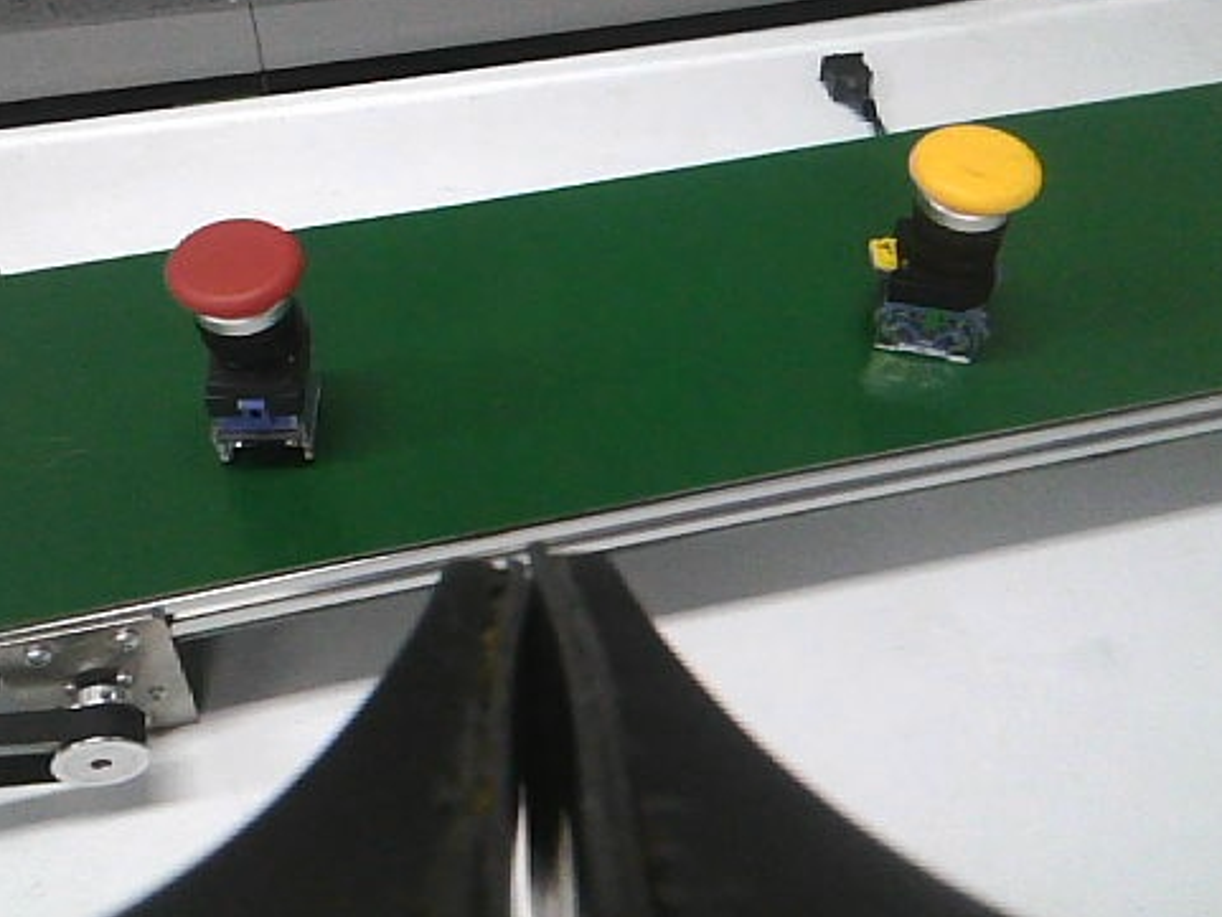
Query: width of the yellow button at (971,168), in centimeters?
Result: I'd say 3.7 centimetres.
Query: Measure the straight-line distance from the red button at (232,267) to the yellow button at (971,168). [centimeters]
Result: 21.7 centimetres or so.
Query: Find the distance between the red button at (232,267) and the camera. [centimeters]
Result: The camera is 33.3 centimetres from the red button at (232,267).
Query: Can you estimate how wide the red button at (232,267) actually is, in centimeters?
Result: Just about 3.6 centimetres.
